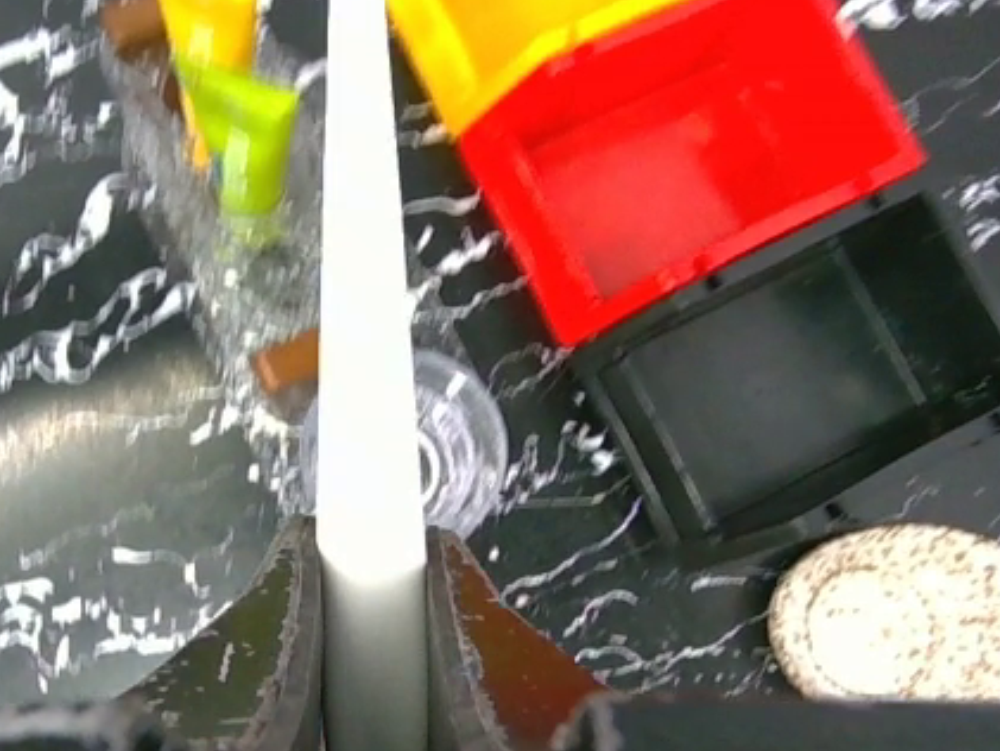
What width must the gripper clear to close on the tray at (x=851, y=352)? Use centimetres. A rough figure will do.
12cm

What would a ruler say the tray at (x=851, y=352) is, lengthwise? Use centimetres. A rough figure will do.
18cm

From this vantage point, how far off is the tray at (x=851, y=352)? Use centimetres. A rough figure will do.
49cm

